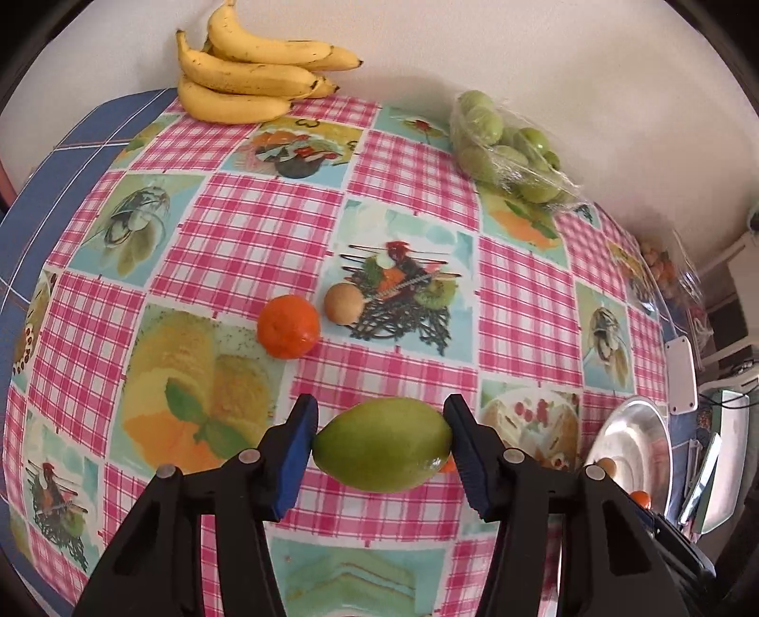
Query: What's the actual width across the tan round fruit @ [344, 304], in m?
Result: 0.025 metres.
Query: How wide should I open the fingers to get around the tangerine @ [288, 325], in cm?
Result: 3.6 centimetres.
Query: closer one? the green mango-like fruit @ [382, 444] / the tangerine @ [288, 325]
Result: The green mango-like fruit.
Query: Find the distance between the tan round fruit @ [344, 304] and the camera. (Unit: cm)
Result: 17.4 centimetres.
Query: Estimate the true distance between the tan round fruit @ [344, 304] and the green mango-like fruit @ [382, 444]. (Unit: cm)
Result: 10.0 centimetres.
